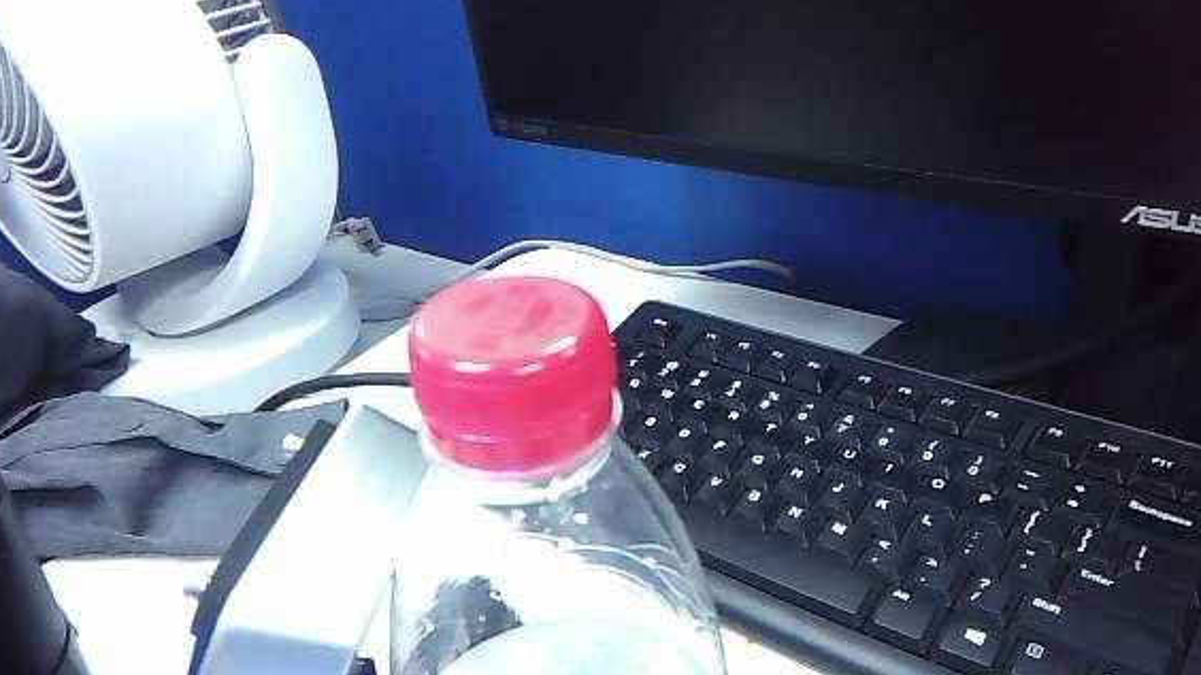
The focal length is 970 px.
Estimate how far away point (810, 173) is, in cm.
38.6
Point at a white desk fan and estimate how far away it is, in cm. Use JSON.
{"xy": [103, 128], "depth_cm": 48.0}
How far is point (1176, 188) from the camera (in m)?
0.31
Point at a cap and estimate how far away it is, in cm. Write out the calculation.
Location: (512, 367)
Edges: (412, 376), (618, 376)
Apparent span = 618 − 412 = 206 px
Physical span ≈ 3.5 cm
Depth = focal length × physical span ÷ apparent span = 970 × 3.5 ÷ 206 = 16.5 cm
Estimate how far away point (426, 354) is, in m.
0.16
